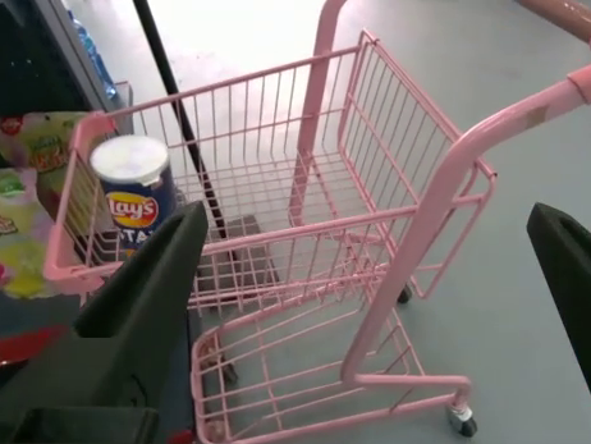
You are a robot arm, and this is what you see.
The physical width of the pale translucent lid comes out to 69mm.
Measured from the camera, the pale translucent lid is 393mm away.
